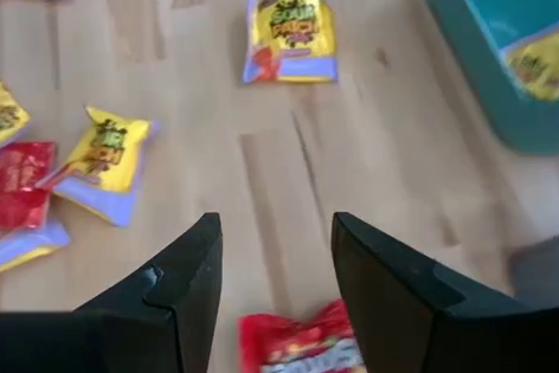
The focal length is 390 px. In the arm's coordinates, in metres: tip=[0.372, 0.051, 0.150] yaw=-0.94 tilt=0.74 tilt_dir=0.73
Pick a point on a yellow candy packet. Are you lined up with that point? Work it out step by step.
Yellow candy packet: at (290, 20)
Going straight down, the gripper lands at: (286, 284)
Offset right in the image ~ 0.009 m
Offset up in the image ~ 0.195 m
Image right, in the arm's axes = (cos(yaw), sin(yaw)) = (cos(-0.94), sin(-0.94)) = (0.590, -0.808)
Image up, in the arm's axes = (-sin(yaw), cos(yaw)) = (0.808, 0.590)
Move = offset right * image right + offset up * image up = 0.009 * (0.590, -0.808) + 0.195 * (0.808, 0.590) = (0.163, 0.108) m
Target = tip + move = (0.372, 0.051) + (0.163, 0.108) = (0.535, 0.159) m
Length of the move = sqrt(0.163**2 + 0.108**2) = 0.196 m
Lined up (within 0.02 m)? 0.196 >= 0.02, so no
